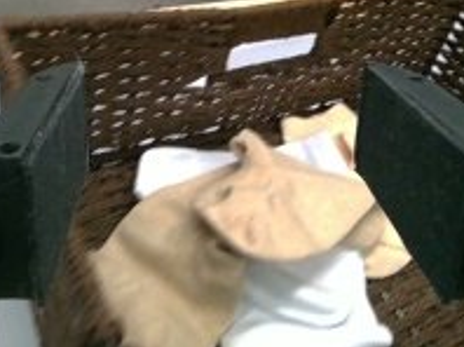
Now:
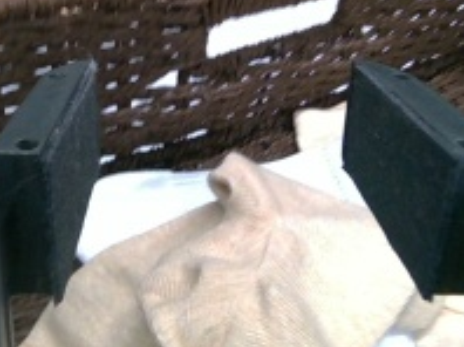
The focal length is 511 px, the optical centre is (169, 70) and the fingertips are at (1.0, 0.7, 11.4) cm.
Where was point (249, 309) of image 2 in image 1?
[262, 208]
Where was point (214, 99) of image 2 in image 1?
[229, 100]
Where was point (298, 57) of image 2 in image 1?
[286, 76]
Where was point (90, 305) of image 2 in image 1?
[150, 221]
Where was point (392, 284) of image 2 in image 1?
[349, 210]
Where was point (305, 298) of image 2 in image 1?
[295, 210]
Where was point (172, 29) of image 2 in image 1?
[207, 46]
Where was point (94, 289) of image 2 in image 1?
[152, 212]
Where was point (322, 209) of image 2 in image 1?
[303, 168]
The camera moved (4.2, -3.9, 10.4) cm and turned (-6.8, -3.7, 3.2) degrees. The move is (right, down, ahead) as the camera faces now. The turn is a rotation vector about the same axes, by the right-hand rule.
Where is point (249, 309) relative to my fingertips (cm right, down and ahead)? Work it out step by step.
In image 1: (262, 208)
Lens distortion: small
Corrected for the turn = (262, 208) rotated by (6.8, 3.7, -3.2) degrees = (300, 140)
Disparity in y = 140 - 309 = -169 px
Pixels from centre = 140 - 70 = 70 px
Depth = (focal length * move down - pixels from centre * move ahead) / disparity = (511 * (-3.9) - 70 * 10.4) / (-169) = (-1992.9 - 728) / (-169) = -2720.9 / (-169) = 16.1 cm
Right of the camera = (x - centre x) * depth / focal length = (249 - 169) * 16.1 / 511 = 2.5 cm
Down from the camera = (y - centre y) * depth / focal length = (309 - 70) * 16.1 / 511 = 7.5 cm
From the fingertips = (right, down, depth) - fingertips = (2.5, 7.5, 16.1) - (1.0, 0.7, 11.4) = (1.5, 6.8, 4.7) cm
Between the fingers? no
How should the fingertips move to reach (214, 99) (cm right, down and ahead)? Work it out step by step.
In image 1: (229, 100)
Lens distortion: small
Corrected for the turn = (229, 100) rotated by (6.8, 3.7, -3.2) degrees = (263, 35)
Disparity in y = 35 - 99 = -64 px
Pixels from centre = 35 - 70 = -35 px
Depth = (focal length * move down - pixels from centre * move ahead) / disparity = (511 * (-3.9) - (-35) * 10.4) / (-64) = (-1992.9 - (-364)) / (-64) = -1628.9 / (-64) = 25.5 cm
Right of the camera = (x - centre x) * depth / focal length = (214 - 169) * 25.5 / 511 = 2.2 cm
Down from the camera = (y - centre y) * depth / focal length = (99 - 70) * 25.5 / 511 = 1.4 cm
From the fingertips = (right, down, depth) - fingertips = (2.2, 1.4, 25.5) - (1.0, 0.7, 11.4) = (1.2, 0.7, 14.1) cm
Between the fingers? no
